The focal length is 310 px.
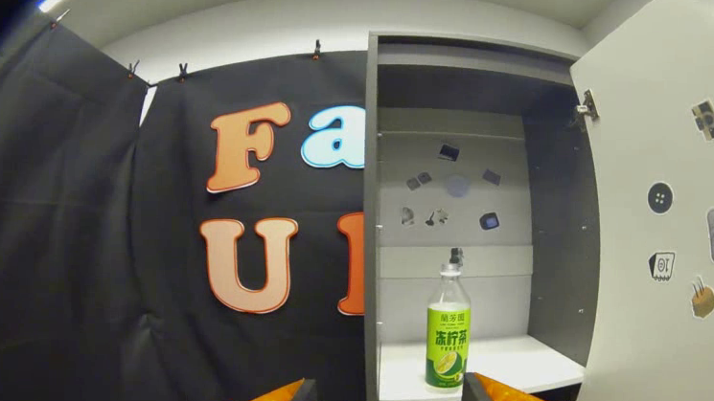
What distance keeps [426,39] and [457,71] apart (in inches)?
3.28

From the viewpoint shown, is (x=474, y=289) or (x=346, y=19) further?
(x=346, y=19)

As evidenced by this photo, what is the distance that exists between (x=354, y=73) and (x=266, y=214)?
0.62m

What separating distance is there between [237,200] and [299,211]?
0.706 ft

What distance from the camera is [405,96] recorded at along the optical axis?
2.065ft

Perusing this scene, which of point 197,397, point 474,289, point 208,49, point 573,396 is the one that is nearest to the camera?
point 573,396

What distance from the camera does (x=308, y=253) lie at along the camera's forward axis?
851 mm

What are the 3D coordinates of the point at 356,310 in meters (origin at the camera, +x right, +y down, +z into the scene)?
(-0.006, 0.343, 0.795)

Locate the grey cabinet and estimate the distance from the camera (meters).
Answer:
(372, 278), 0.368 meters

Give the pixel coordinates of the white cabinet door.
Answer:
(693, 230)

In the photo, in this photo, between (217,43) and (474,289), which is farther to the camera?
(217,43)

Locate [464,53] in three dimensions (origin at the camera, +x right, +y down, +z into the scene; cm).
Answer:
(17.5, -29.9, 45.4)

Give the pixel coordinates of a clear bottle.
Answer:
(449, 330)

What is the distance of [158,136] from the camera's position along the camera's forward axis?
96.1 centimetres

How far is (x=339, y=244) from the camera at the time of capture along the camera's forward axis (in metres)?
0.84

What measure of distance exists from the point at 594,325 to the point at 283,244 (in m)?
0.80

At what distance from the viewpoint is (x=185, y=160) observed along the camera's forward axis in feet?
3.18

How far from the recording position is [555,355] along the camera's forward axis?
42.7 centimetres

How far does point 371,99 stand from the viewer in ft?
1.37

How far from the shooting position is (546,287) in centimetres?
54.2
